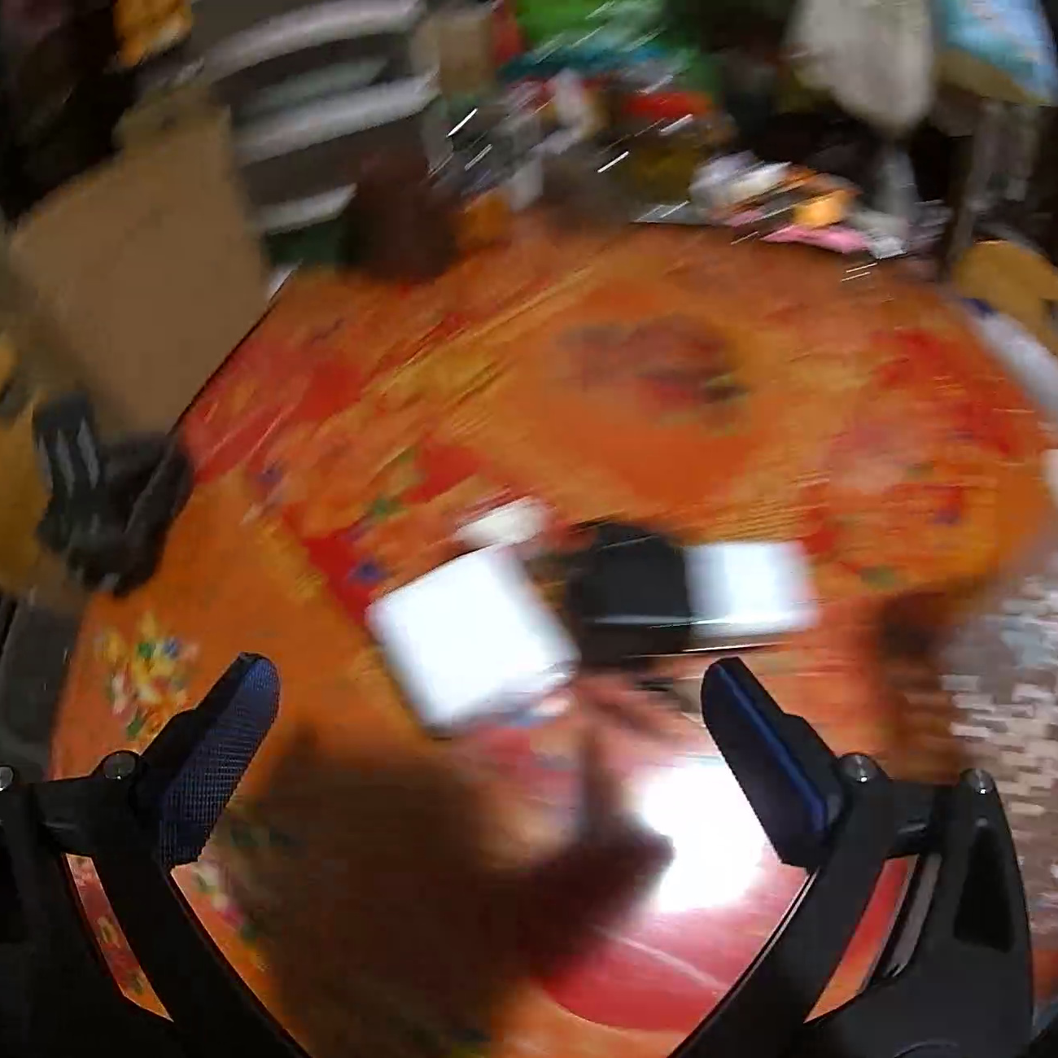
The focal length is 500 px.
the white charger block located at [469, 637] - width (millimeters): 60
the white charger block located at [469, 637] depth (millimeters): 176
